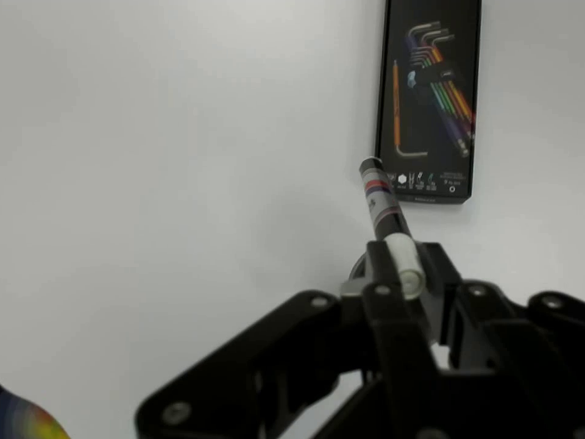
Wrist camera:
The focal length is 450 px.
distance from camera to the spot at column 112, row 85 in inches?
20.6 inches
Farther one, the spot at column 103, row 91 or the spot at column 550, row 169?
The spot at column 103, row 91
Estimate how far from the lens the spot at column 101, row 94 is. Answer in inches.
20.6 inches
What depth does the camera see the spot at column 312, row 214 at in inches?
18.8 inches
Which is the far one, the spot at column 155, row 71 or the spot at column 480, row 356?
The spot at column 155, row 71
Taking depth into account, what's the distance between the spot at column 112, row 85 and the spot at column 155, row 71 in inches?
2.0 inches
